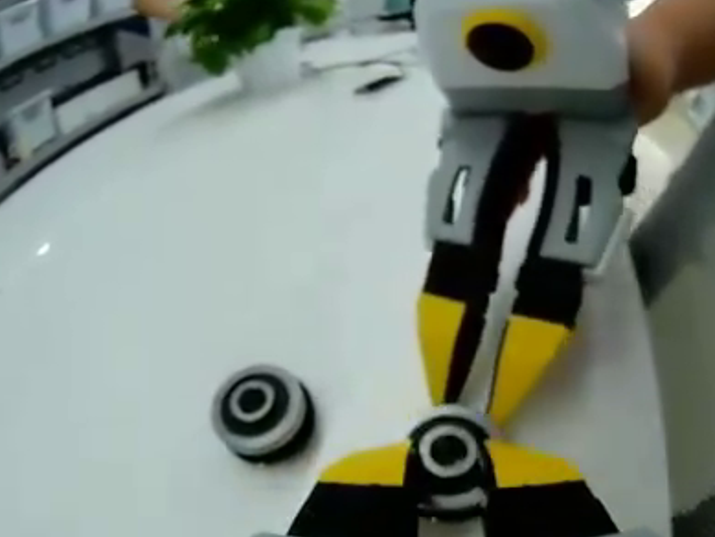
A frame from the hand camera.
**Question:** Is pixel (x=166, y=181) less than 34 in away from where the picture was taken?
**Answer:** yes

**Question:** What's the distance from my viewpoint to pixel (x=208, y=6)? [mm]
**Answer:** 592 mm

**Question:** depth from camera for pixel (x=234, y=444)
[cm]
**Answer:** 13.7 cm

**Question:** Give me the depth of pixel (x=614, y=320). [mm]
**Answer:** 168 mm

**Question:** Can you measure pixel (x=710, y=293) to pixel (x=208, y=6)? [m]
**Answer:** 0.841 m

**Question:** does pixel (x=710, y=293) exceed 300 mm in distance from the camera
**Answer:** no

